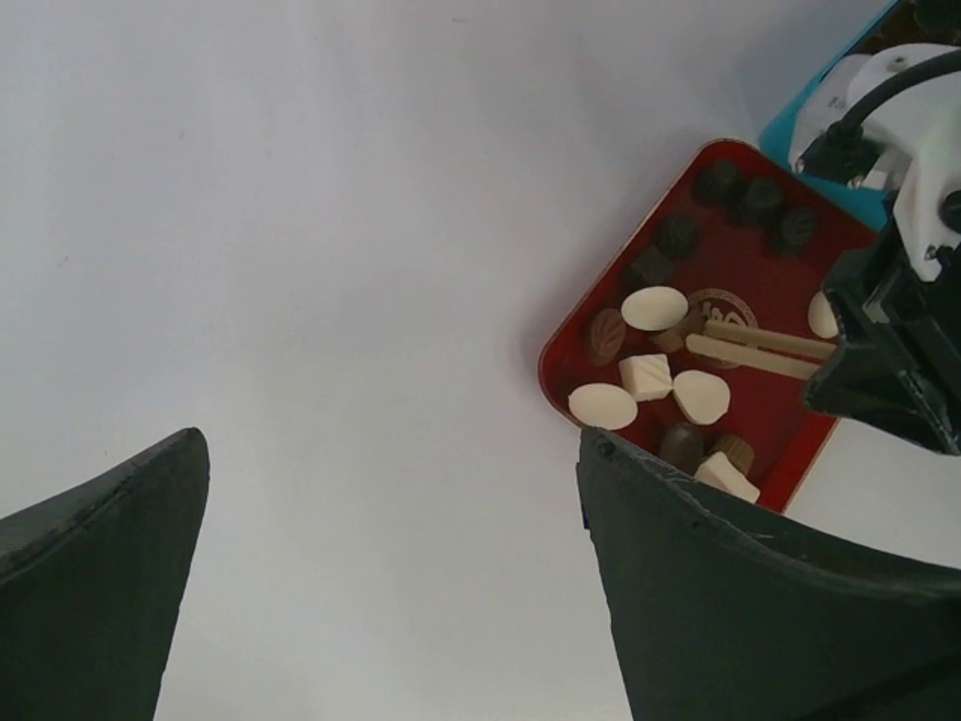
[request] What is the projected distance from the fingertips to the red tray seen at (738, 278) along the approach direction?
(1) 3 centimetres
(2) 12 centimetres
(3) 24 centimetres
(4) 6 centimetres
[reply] (3)
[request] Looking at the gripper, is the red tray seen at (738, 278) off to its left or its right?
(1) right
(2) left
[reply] (1)
